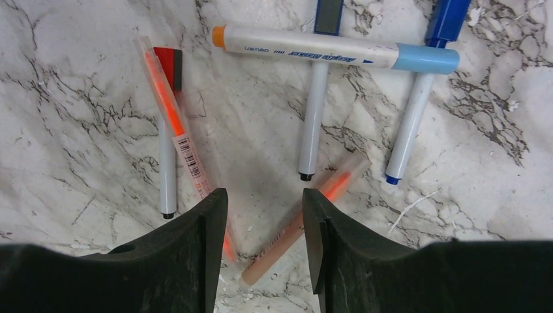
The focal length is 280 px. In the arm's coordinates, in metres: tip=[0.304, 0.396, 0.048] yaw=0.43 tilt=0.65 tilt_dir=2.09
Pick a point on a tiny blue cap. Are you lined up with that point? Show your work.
Tiny blue cap: pixel (392, 180)
Going straight down, the gripper lands at: (270, 176)
Offset right in the picture ~ 0.074 m
Offset up in the picture ~ 0.000 m
Picture right, in the arm's axes = (cos(yaw), sin(yaw)) = (cos(0.43), sin(0.43)) = (0.909, 0.417)
Picture up, in the arm's axes = (-sin(yaw), cos(yaw)) = (-0.417, 0.909)
Move = offset right * picture right + offset up * picture up = 0.074 * (0.909, 0.417) + 0.000 * (-0.417, 0.909) = (0.067, 0.031) m
Target = tip + move = (0.304, 0.396) + (0.067, 0.031) = (0.371, 0.427) m
Distance to move = sqrt(0.067**2 + 0.031**2) = 0.074 m
Lined up (within 0.02 m)? 0.074 >= 0.02, so no
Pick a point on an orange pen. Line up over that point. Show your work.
Orange pen: pixel (165, 100)
Going straight down, the gripper lands at: (270, 176)
Offset right in the picture ~ -0.054 m
Offset up in the picture ~ 0.048 m
Picture right, in the arm's axes = (cos(yaw), sin(yaw)) = (cos(0.43), sin(0.43)) = (0.909, 0.417)
Picture up, in the arm's axes = (-sin(yaw), cos(yaw)) = (-0.417, 0.909)
Move = offset right * picture right + offset up * picture up = -0.054 * (0.909, 0.417) + 0.048 * (-0.417, 0.909) = (-0.069, 0.021) m
Target = tip + move = (0.304, 0.396) + (-0.069, 0.021) = (0.235, 0.417) m
Distance to move = sqrt((-0.069)**2 + 0.021**2) = 0.072 m
Lined up before the move (within 0.02 m)? 0.072 >= 0.02, so no
